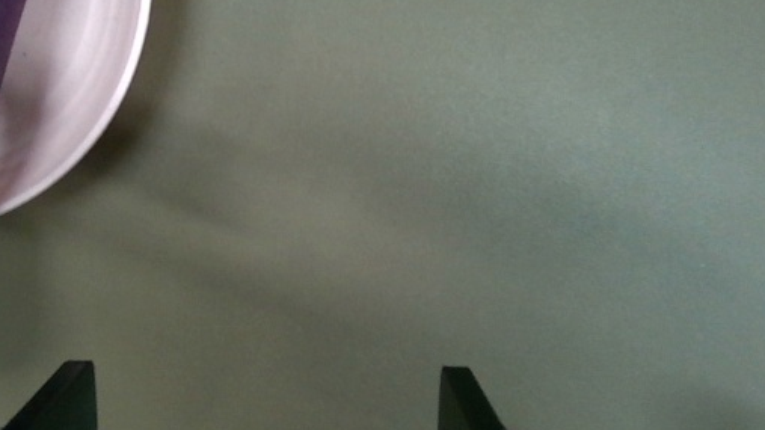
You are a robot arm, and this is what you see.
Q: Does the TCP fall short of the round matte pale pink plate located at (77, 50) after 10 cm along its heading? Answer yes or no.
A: No.
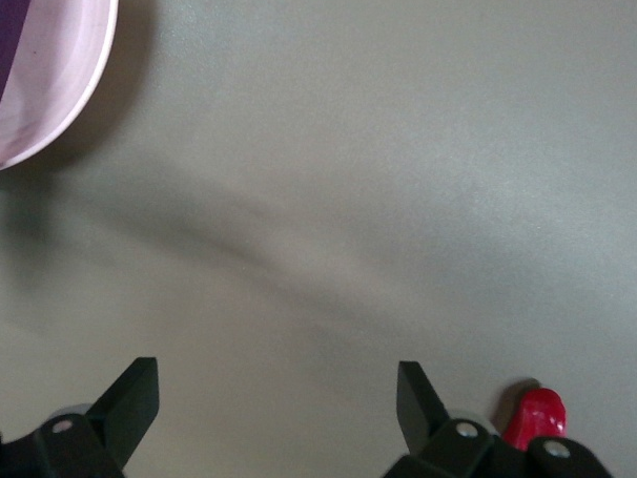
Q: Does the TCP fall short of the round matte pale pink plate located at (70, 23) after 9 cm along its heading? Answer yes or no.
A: No.
